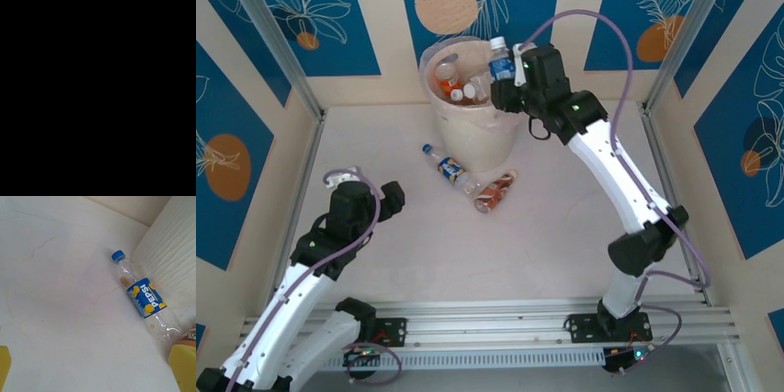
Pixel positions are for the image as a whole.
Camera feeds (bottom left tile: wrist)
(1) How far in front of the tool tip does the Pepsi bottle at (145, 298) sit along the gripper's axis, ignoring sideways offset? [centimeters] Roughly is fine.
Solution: approx. 24 centimeters
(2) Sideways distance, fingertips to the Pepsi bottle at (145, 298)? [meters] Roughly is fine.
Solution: right 0.12 meters
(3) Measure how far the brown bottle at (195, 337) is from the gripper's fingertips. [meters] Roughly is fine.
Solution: approx. 0.34 meters
